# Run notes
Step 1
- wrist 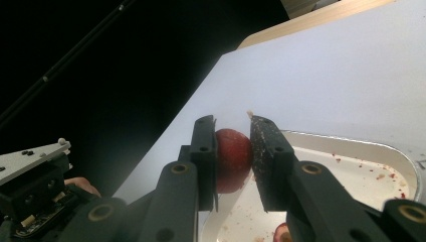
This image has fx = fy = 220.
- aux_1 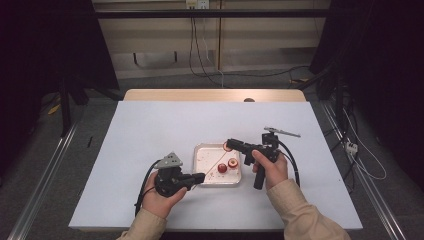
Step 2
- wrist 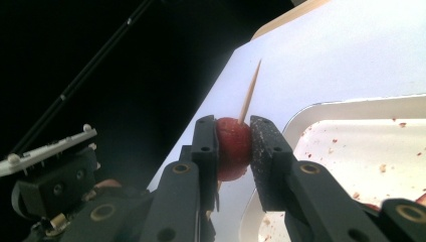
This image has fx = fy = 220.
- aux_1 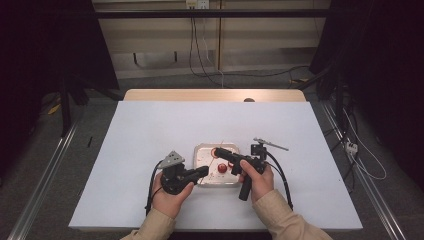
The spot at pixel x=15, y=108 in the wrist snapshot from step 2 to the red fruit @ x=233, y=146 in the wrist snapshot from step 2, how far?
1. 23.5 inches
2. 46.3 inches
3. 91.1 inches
2. 46.3 inches
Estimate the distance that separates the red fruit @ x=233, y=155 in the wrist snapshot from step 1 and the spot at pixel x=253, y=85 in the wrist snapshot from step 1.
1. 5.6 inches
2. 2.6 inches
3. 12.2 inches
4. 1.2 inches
3. 12.2 inches
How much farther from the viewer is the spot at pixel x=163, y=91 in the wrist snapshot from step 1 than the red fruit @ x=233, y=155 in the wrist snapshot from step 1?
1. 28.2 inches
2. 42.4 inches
2. 42.4 inches
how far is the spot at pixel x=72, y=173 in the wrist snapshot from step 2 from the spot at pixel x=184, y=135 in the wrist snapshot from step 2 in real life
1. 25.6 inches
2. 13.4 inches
2. 13.4 inches
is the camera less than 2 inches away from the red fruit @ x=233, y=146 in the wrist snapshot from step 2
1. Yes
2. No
2. No
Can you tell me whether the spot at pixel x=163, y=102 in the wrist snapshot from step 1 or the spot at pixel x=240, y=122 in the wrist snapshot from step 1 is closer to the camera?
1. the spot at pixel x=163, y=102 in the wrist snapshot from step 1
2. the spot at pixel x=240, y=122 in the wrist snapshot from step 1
2. the spot at pixel x=240, y=122 in the wrist snapshot from step 1
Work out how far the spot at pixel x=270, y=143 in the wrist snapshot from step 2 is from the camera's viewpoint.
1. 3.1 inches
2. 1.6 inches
1. 3.1 inches
